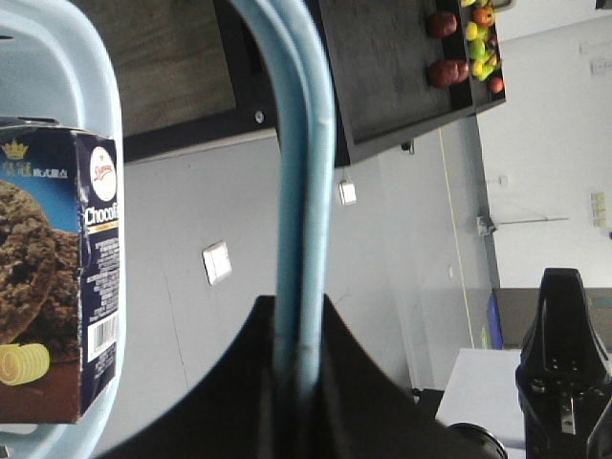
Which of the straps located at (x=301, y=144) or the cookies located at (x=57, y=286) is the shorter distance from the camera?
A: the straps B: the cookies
A: the straps
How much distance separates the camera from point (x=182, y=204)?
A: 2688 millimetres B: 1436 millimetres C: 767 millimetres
B: 1436 millimetres
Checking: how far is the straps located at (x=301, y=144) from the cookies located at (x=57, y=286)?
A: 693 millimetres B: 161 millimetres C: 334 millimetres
B: 161 millimetres
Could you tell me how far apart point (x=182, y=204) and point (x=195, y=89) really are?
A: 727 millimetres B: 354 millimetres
A: 727 millimetres
